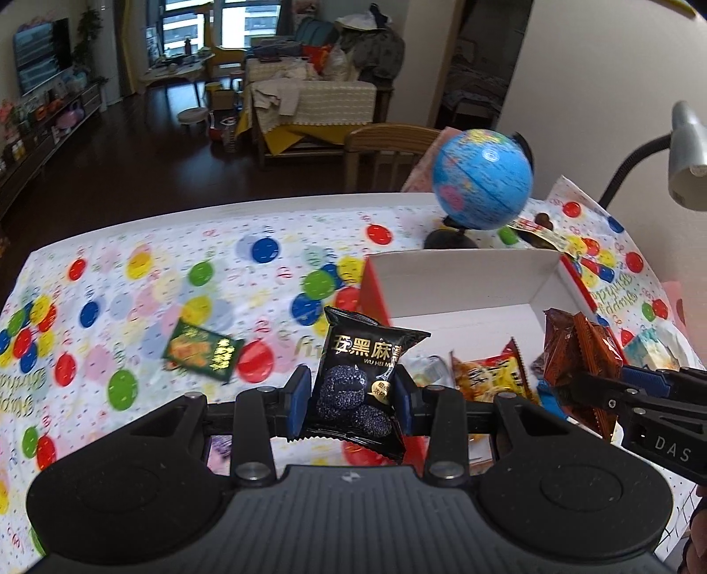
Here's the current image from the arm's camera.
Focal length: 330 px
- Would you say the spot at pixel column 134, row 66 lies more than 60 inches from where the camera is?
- Yes.
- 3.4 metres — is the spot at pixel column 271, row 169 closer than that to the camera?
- Yes.
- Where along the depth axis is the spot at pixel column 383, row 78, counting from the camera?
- Approximately 1670 millimetres.
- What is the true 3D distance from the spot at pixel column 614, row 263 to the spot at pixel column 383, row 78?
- Approximately 1724 millimetres.
